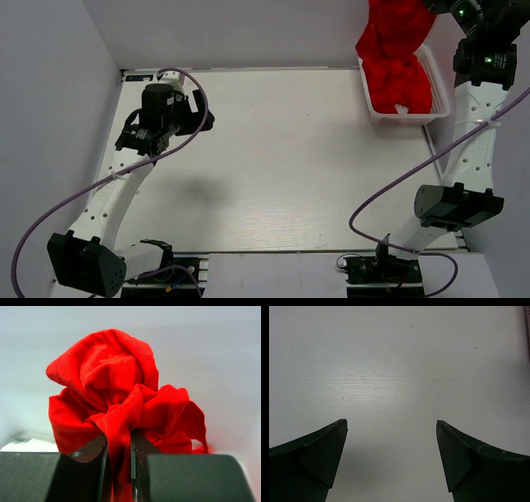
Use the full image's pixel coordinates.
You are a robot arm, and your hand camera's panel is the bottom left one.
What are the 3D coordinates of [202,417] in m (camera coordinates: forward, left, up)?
(0.173, -0.078, -0.013)

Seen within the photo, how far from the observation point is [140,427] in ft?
0.40

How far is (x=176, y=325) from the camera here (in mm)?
375

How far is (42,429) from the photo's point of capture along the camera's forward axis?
0.94m

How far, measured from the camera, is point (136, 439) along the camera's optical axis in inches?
3.78

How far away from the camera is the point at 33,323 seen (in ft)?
1.64

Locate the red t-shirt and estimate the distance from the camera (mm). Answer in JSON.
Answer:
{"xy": [109, 379], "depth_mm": 124}

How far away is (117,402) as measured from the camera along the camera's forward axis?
12.8 centimetres

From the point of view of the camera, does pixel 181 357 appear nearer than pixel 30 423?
Yes

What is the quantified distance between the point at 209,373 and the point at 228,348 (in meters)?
0.07

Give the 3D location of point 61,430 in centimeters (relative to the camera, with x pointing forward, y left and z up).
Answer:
(13.1, 5.7, -2.0)

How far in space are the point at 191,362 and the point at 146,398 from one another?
34.9 centimetres

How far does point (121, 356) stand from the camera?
0.433ft

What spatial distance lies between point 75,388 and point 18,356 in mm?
651

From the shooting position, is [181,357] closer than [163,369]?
Yes

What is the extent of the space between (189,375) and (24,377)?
2.216 ft

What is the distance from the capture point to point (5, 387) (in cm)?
78.2

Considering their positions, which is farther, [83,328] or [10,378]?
[10,378]
